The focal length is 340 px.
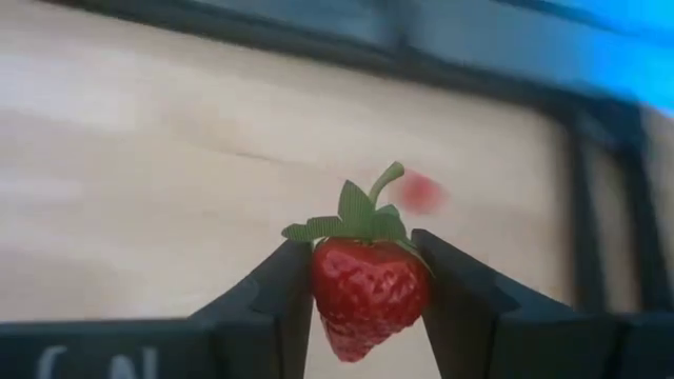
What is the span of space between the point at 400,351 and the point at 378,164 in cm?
13.8

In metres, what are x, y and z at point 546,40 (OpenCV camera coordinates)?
(0.217, -0.157, 0.353)

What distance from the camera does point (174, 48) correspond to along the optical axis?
0.279m

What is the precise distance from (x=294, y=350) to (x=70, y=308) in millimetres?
214

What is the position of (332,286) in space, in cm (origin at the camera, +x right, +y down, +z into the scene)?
(-0.2, 2.4, 8.6)

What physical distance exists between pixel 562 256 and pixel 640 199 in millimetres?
91

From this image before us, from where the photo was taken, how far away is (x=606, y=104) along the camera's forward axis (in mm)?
315

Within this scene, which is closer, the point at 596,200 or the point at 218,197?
the point at 218,197

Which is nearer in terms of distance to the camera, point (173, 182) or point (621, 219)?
point (173, 182)

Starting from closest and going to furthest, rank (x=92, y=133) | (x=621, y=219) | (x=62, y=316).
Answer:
(x=62, y=316) < (x=92, y=133) < (x=621, y=219)

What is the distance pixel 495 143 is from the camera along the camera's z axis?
30.0 cm

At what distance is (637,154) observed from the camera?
0.303 meters

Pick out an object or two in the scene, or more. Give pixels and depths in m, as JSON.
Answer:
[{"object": "strawberry", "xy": [368, 295], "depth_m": 0.082}]

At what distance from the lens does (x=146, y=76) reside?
0.877 ft

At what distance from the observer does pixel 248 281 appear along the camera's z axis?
0.070 m

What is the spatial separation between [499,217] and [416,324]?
112 mm

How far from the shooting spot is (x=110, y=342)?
35mm

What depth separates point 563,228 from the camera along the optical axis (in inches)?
11.00
